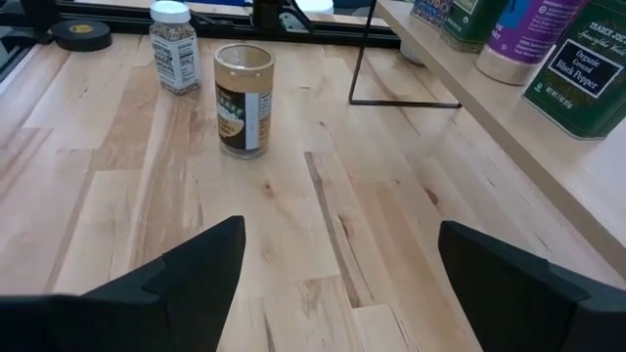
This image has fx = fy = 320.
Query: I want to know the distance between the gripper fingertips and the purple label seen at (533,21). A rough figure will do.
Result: 24 cm
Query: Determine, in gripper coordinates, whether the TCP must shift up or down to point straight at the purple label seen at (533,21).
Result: up
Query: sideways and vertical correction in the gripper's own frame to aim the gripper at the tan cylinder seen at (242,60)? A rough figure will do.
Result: 8 cm to the left, then 5 cm up
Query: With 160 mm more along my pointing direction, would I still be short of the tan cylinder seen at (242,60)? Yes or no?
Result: yes
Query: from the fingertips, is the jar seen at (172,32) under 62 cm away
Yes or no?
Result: yes
